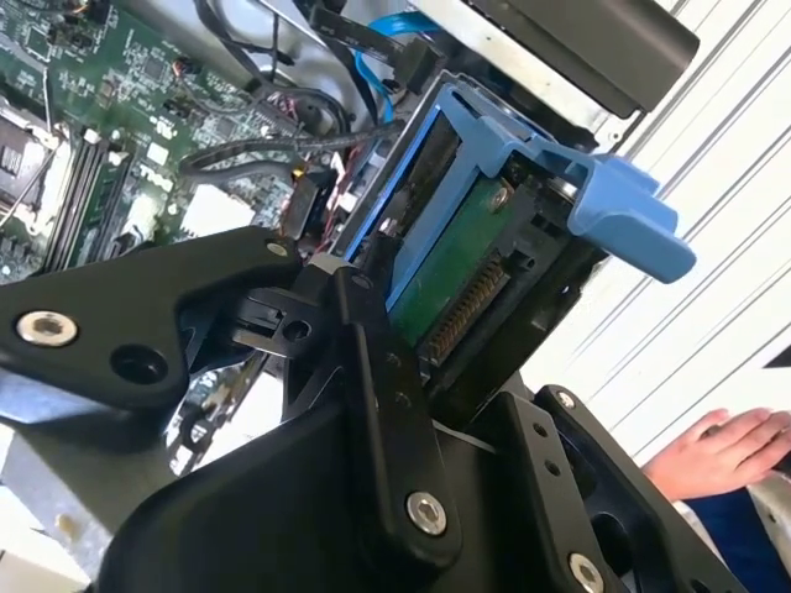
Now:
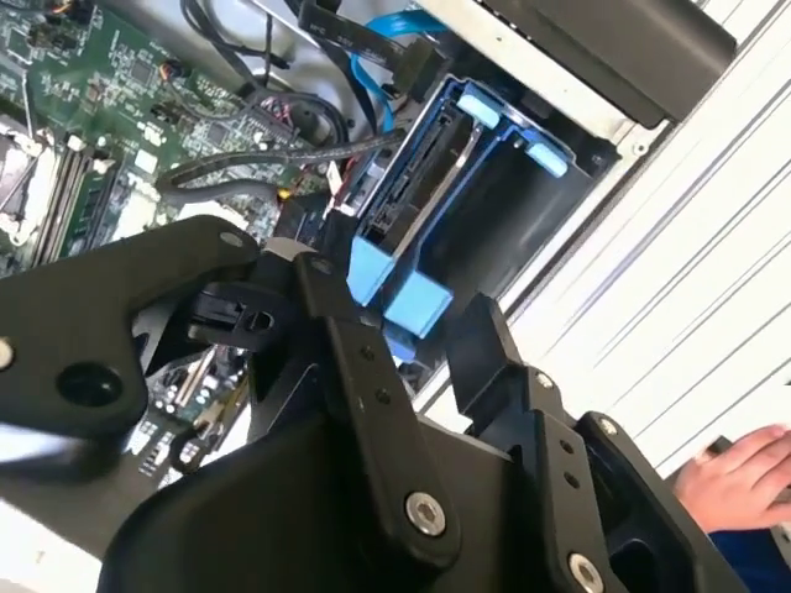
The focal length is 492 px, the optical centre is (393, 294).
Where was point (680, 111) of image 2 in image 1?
[649, 102]
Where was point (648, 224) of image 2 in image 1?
hidden
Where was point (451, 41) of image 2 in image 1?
[445, 39]
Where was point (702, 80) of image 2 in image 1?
[668, 75]
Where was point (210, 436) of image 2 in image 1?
[219, 417]
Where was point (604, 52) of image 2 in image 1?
[582, 50]
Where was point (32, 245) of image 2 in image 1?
[48, 234]
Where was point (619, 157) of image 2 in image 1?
[597, 144]
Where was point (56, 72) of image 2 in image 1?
[73, 69]
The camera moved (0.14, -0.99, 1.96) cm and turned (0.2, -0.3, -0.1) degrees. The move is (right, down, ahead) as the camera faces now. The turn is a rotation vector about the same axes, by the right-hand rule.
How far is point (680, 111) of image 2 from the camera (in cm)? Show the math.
In image 1: (649, 102)
Lens distortion: small
Without the rotation = (649, 102) rotated by (-0.2, 0.3, 0.1) degrees = (652, 104)
Parallax in x = 652 - 680 = -28 px
Pixels from centre = 652 - 393 = 259 px
Depth = (focal length * move right - pixels from centre * move ahead) / parallax = (492 * 0.14 - 259 * 1.96) / (-28) = (68.88 - 507.64) / (-28) = -438.76 / (-28) = 15.7 cm
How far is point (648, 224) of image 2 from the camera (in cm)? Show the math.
In image 1: hidden, so can't triangulate
Estimated depth ≈ 34.9 cm
